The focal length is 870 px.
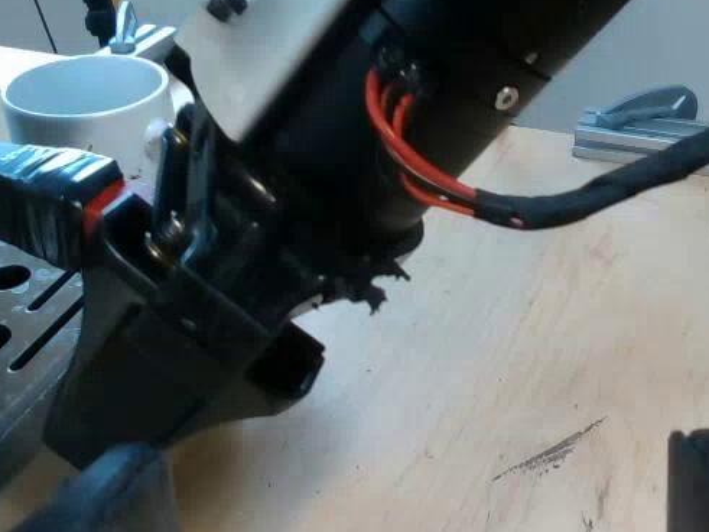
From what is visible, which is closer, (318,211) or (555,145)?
(318,211)

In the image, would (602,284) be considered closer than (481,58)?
No

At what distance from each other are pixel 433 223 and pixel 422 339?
11.2 cm

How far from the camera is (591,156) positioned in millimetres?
592

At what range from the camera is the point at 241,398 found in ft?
0.815

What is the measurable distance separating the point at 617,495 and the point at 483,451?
0.057 m

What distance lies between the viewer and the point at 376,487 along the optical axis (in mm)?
349

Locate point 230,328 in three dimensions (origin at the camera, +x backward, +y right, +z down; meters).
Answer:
(-0.221, -0.031, 0.016)

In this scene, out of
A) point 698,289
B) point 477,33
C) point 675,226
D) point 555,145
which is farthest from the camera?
point 555,145

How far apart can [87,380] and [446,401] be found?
0.187 meters

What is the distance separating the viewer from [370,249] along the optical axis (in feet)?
0.738

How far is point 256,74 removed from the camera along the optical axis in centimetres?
19.7

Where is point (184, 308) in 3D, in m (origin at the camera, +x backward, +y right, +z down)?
(-0.221, -0.043, 0.011)

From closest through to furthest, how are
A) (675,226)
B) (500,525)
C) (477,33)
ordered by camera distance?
(477,33) → (500,525) → (675,226)

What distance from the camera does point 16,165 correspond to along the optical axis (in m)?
0.238

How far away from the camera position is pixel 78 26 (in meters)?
1.400

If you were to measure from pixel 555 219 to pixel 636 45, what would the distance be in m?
1.041

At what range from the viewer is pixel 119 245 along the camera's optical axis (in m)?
0.228

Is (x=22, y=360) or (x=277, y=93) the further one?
(x=22, y=360)

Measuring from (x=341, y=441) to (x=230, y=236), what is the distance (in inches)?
7.08

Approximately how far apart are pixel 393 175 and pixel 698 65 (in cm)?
103.6

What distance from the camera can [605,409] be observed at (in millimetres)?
384

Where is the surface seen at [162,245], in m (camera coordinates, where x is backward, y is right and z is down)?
(-0.225, -0.048, -0.005)
